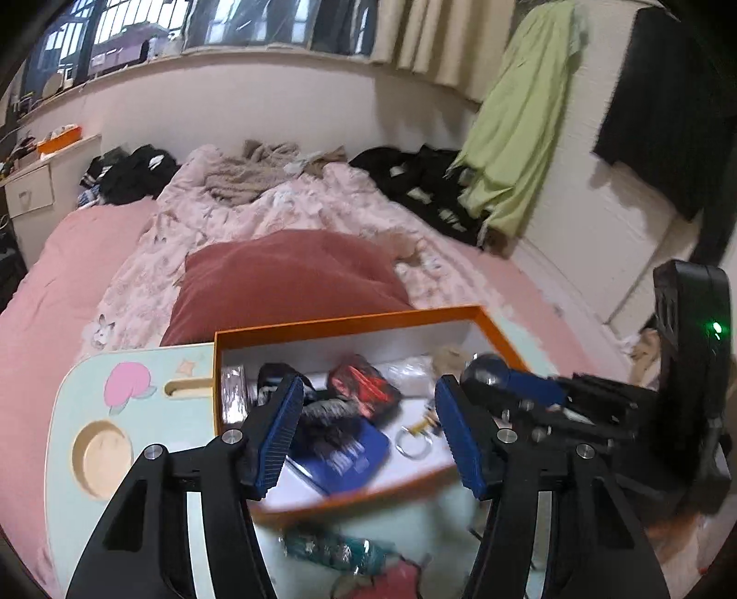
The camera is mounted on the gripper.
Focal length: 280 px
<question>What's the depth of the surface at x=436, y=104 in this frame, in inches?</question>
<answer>Approximately 41.8 inches</answer>
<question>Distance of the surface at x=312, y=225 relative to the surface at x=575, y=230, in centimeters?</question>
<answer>Approximately 86.6 centimeters</answer>
